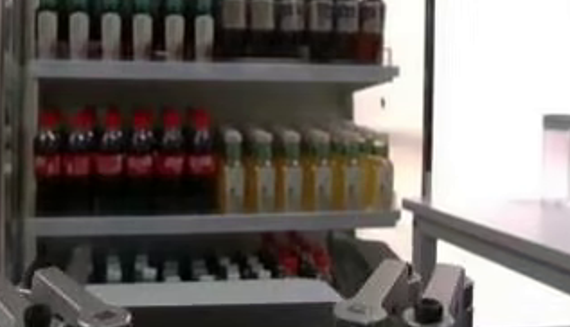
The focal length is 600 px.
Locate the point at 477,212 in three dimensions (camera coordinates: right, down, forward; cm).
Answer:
(36.2, 9.2, 121.4)

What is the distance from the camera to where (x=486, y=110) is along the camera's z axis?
7.143 ft

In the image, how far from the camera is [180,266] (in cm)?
151.6

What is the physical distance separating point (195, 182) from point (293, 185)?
0.768 ft

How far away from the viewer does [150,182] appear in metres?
1.35

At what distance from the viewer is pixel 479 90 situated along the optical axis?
216.1 cm

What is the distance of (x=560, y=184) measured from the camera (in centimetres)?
134.2

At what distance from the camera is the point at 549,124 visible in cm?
131.4

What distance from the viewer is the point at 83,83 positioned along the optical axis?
1563mm

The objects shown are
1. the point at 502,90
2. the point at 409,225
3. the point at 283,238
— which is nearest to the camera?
the point at 283,238

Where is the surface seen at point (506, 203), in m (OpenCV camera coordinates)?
(0.456, 0.082, 1.334)

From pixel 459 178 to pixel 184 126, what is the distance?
3.752 feet

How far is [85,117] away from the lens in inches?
51.69

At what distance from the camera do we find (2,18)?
1122mm

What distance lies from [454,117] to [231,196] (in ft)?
3.45

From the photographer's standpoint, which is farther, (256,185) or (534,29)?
(534,29)

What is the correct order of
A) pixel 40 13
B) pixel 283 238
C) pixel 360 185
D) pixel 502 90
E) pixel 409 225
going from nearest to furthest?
pixel 40 13
pixel 360 185
pixel 283 238
pixel 409 225
pixel 502 90

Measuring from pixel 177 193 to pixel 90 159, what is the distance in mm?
215

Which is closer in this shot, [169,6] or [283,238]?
[169,6]

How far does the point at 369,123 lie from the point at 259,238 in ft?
1.62

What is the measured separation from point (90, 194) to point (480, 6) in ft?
4.94

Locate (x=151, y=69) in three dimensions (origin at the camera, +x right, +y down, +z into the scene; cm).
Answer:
(-30.3, -21.4, 131.7)

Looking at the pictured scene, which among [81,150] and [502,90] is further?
[502,90]
